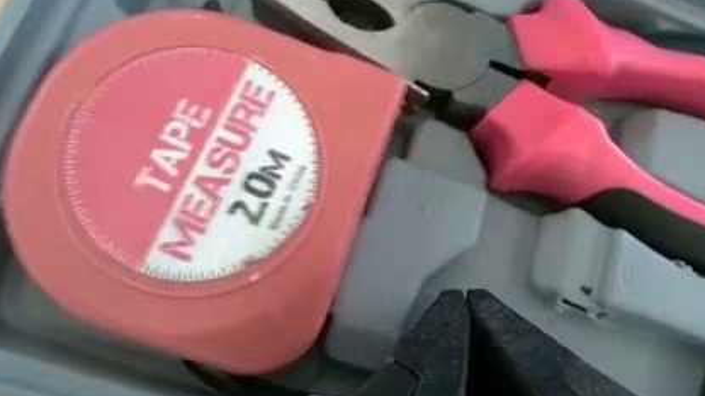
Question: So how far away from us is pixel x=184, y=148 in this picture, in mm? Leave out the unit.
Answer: 94

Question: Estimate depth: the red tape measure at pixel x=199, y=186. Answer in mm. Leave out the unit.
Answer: 93

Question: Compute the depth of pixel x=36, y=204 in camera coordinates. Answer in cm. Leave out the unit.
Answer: 8.9

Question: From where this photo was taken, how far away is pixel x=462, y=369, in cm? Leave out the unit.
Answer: 7.0

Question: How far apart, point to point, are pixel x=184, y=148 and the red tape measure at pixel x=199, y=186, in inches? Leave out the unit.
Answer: 0.3

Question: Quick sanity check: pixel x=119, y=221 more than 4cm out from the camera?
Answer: yes

